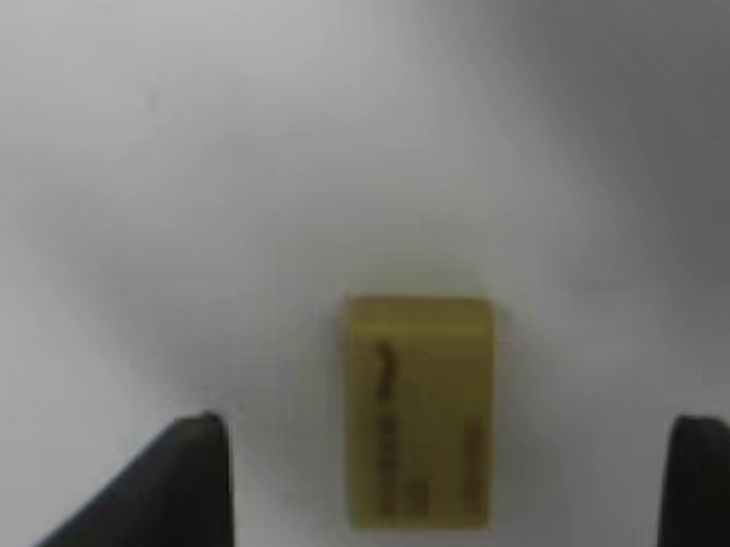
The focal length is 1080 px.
**Find the depth of the spot at (212, 365). (Unit: meters) A rough figure will do.**
0.16 metres

**Work out how far the spot at (212, 365) is from the yellow eraser near (423, 414). (Unit: meters) A rough figure will do.**
0.03 metres

**Let me know the depth of the spot at (190, 194). (Unit: meters) A rough figure will do.**
0.15 metres

**Looking at this photo, what's the depth of the spot at (240, 231)? (Unit: meters) A rough figure will do.**
0.15 metres

**Please determine how far apart the spot at (190, 194) and the spot at (495, 383) are. (Unit: meters) A rough figure will do.**
0.05 metres

**How far does the camera sit from the yellow eraser near (423, 414)? (Unit: meters) A rough figure will do.**
0.15 metres

